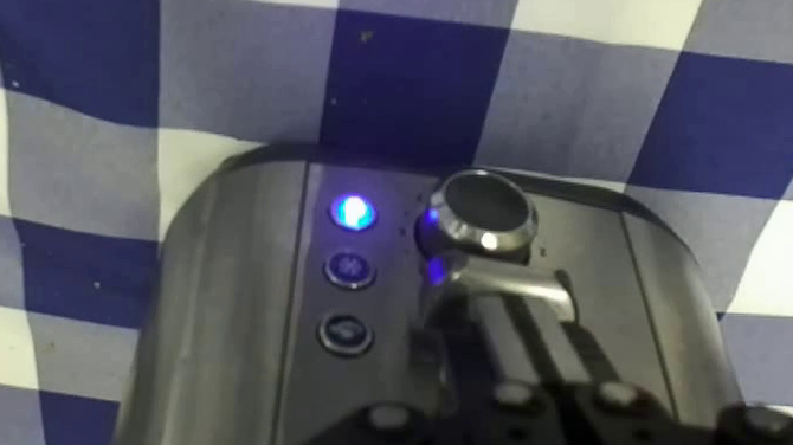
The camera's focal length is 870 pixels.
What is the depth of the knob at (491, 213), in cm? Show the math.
Real span ≈ 2.5 cm
Opposite edges: (425, 210), (536, 216)
Apparent span = √((536 - 425)² + (216 - 210)²) = 111 px
Distance from the camera = focal length · real span / apparent span = 870 · 2.5 / 111 = 19.6 cm
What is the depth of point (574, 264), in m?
0.202
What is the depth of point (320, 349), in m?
0.176
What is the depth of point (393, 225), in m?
0.201
